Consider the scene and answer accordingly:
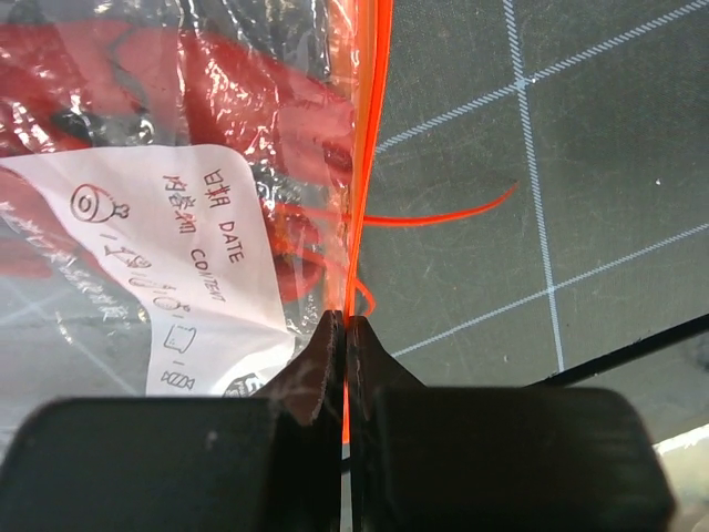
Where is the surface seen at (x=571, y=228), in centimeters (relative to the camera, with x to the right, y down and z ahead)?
(10.1, -1.9, 20.3)

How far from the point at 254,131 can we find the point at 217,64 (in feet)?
0.075

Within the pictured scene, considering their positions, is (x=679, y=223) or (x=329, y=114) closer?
(x=329, y=114)

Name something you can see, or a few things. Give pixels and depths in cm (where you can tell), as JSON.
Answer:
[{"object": "desk", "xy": [598, 222], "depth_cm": 20.3}, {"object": "white date label", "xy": [188, 277]}, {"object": "zip-top bag", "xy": [67, 333], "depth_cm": 18.9}, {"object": "red toy food", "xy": [233, 100], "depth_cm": 14.2}, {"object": "zipper", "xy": [370, 133]}]

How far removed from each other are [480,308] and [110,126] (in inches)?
7.03

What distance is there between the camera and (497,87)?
0.160 m

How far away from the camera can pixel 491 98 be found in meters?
0.162

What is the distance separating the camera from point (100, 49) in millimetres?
132

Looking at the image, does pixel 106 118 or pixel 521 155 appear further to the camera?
pixel 521 155

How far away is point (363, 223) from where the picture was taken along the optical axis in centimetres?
18.3

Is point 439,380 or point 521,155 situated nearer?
point 521,155

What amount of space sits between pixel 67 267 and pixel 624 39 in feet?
0.745

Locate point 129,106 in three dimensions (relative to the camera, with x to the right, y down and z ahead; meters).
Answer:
(-0.074, -0.052, 0.140)

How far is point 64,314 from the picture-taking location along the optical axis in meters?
0.184

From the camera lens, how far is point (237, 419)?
0.034 meters

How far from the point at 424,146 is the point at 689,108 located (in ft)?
0.371

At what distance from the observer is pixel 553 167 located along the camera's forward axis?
0.600ft

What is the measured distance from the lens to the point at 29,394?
0.204 metres
